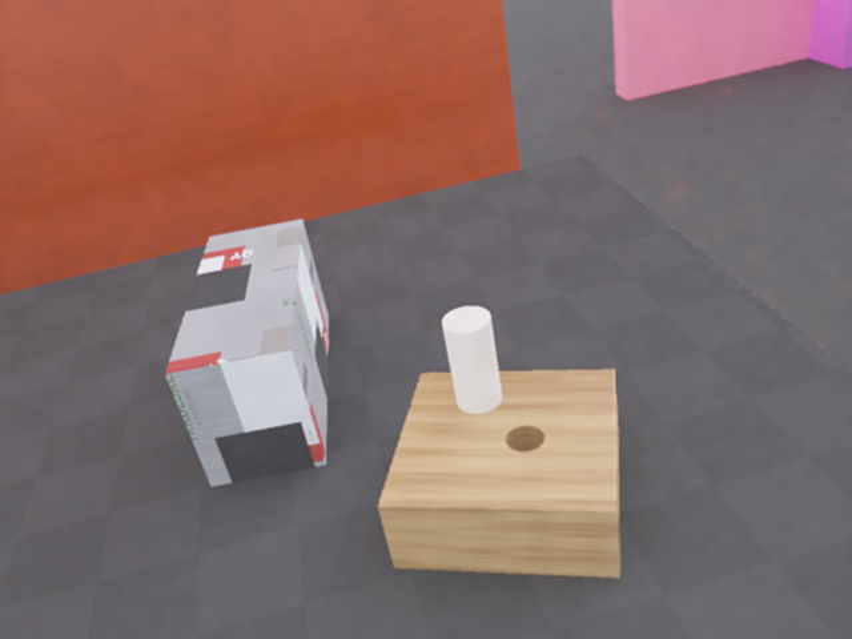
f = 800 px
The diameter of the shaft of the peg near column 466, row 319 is 17 millimeters.
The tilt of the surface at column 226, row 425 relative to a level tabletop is 90 deg.
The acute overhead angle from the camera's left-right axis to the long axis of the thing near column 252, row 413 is 84 deg.
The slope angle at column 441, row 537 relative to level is 90 deg.
